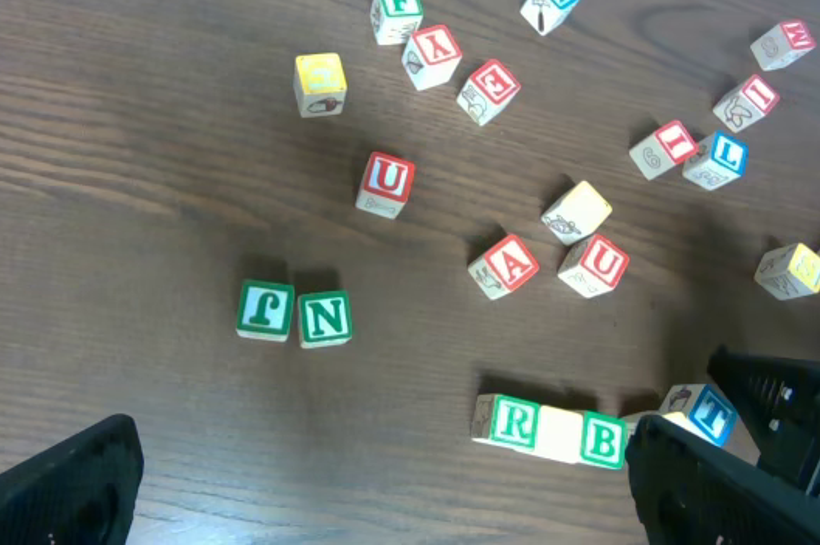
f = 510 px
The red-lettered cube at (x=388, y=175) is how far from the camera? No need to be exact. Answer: Estimated at 33 centimeters.
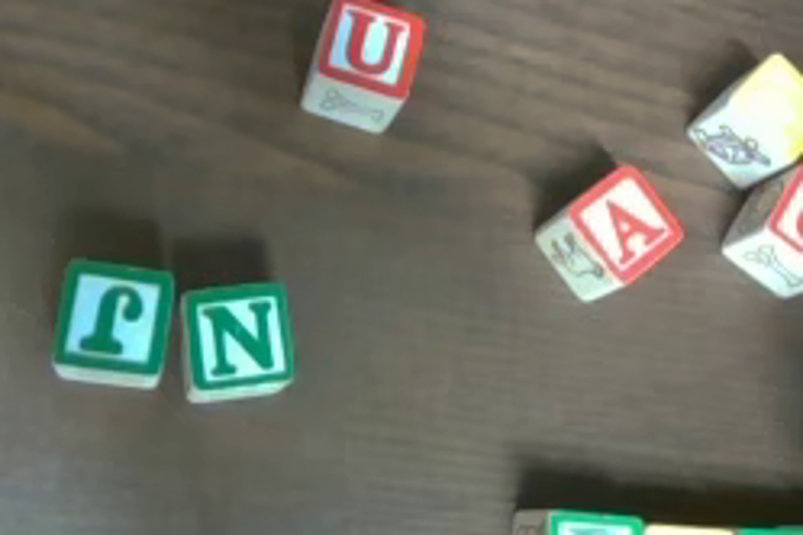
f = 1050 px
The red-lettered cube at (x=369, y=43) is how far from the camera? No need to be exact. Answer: Estimated at 33 centimeters.
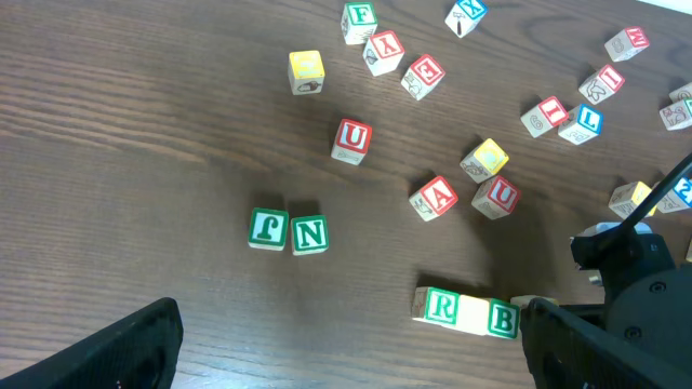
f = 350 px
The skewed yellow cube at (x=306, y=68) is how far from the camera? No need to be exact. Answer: Estimated at 34 centimeters.
